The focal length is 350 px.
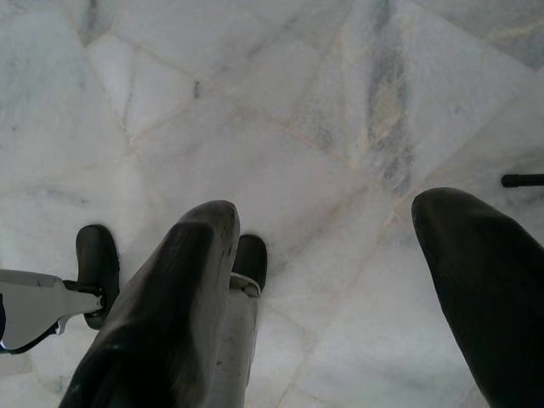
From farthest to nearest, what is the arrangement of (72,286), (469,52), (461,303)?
(469,52) > (72,286) > (461,303)

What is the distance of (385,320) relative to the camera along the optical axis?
64.2 centimetres

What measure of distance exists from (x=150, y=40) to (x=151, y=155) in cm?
21.3

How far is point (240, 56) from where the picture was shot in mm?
626

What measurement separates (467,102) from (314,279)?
16.89 inches

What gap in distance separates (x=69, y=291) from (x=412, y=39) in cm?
71.5

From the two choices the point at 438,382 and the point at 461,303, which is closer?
the point at 461,303

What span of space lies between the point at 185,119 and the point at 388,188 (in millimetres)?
396

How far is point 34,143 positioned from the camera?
2.134ft

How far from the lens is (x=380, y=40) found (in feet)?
2.025

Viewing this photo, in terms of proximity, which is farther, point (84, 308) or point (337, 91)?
point (337, 91)

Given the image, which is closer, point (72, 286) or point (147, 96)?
point (72, 286)

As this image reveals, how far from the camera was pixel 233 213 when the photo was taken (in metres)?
0.100

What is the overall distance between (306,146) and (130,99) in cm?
34.0

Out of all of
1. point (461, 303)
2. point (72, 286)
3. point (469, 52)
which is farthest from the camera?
point (469, 52)

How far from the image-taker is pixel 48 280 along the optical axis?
47.0 centimetres

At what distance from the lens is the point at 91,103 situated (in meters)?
0.643

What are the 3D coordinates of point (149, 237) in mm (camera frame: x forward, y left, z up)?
(654, 228, -73)

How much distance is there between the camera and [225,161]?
2.097ft

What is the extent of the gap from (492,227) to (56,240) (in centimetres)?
74.8

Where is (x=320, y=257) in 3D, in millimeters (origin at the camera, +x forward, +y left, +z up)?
(639, -96, -108)

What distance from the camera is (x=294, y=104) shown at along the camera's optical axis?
24.72 inches

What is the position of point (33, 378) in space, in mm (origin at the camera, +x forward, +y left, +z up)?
(676, 462, -354)
